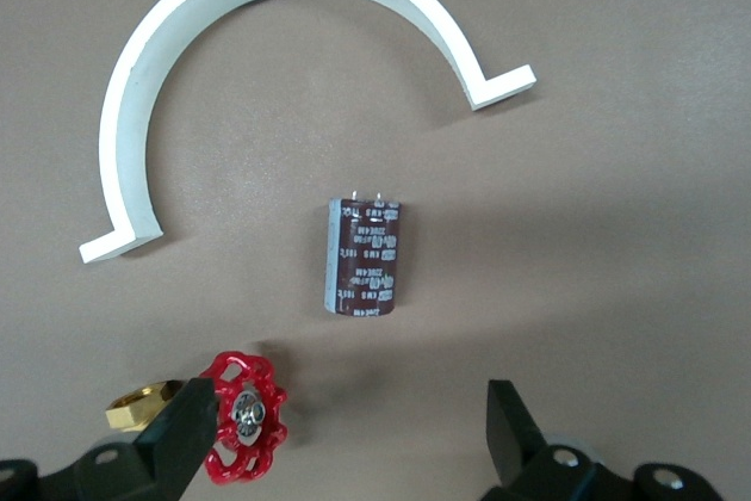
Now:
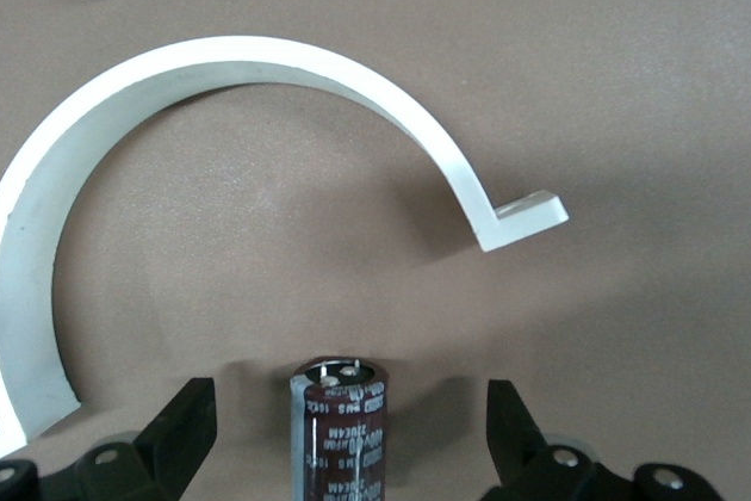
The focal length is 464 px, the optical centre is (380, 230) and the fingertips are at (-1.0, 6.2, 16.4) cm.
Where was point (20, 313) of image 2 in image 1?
[129, 149]
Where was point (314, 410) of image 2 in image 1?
[348, 214]
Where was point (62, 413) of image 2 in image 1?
[153, 234]
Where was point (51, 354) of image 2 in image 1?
[145, 190]
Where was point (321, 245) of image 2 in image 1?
[354, 114]
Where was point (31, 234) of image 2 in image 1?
[140, 90]
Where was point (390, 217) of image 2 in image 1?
[406, 96]
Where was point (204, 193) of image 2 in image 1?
[267, 73]
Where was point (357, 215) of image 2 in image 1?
[381, 93]
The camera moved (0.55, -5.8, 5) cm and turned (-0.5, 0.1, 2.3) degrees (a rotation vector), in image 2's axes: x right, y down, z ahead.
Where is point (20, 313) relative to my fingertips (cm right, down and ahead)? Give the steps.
Match in image 1: (129, 149)
Lens distortion: small
With the camera's turn undone = (129, 149) rotated by (0.5, -0.1, -2.3) degrees = (124, 155)
Disparity in y = 155 - 313 = -158 px
Pixels from centre = 155 - 230 = -75 px
Depth = (focal length * move down - pixels from centre * move ahead) / disparity = (464 * (-5.8) - (-75) * 5) / (-158) = (-2691.2 - (-375)) / (-158) = -2316.2 / (-158) = 14.7 cm
Right of the camera = (x - centre x) * depth / focal length = (20 - 380) * 14.7 / 464 = -11.4 cm
Down from the camera = (y - centre y) * depth / focal length = (313 - 230) * 14.7 / 464 = 2.6 cm
Offset = (right, down, depth) - fingertips = (-11.4, 2.6, 14.7) - (-1.0, 6.2, 16.4) = (-10.4, -3.6, -1.7) cm
Between the fingers? no
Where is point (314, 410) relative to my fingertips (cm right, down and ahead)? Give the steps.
Match in image 1: (348, 214)
Lens distortion: small
With the camera's turn undone = (348, 214) rotated by (0.5, -0.1, -2.3) degrees = (346, 211)
Disparity in y = 211 - 410 = -199 px
Pixels from centre = 211 - 230 = -19 px
Depth = (focal length * move down - pixels from centre * move ahead) / disparity = (464 * (-5.8) - (-19) * 5) / (-199) = (-2691.2 - (-95)) / (-199) = -2596.2 / (-199) = 13.0 cm
Right of the camera = (x - centre x) * depth / focal length = (314 - 380) * 13.0 / 464 = -1.8 cm
Down from the camera = (y - centre y) * depth / focal length = (410 - 230) * 13.0 / 464 = 5.0 cm
Offset = (right, down, depth) - fingertips = (-1.8, 5.0, 13.0) - (-1.0, 6.2, 16.4) = (-0.8, -1.2, -3.4) cm
Between the fingers? maybe
